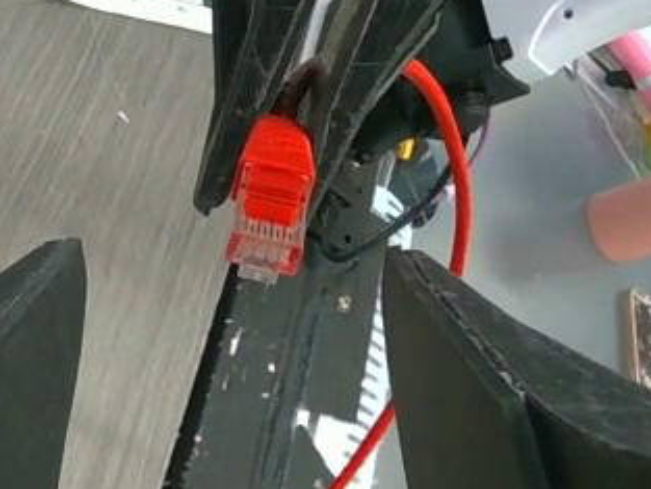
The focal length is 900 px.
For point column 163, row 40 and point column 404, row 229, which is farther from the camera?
point column 404, row 229

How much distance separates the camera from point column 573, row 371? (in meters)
0.093

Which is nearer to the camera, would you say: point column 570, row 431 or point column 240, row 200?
point column 570, row 431

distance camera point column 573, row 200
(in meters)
0.824

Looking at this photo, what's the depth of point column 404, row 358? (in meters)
0.124

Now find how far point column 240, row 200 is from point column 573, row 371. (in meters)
0.088

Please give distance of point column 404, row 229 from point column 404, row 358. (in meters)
0.523

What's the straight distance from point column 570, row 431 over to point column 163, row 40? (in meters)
0.504

